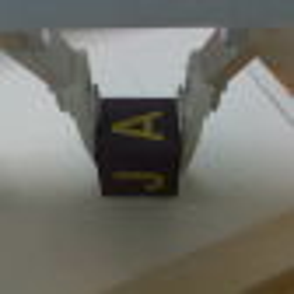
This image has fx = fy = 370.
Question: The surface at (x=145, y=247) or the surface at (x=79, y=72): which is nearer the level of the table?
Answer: The surface at (x=145, y=247).

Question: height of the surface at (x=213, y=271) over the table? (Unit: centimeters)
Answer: ~6.5 cm.

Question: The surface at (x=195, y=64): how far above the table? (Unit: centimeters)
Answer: ~6.6 cm.

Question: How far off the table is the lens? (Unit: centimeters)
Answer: ~17.6 cm.

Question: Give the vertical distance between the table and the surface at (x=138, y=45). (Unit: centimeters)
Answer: ~0.0 cm.

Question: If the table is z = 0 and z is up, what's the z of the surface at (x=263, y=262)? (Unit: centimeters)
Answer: ~6.5 cm.

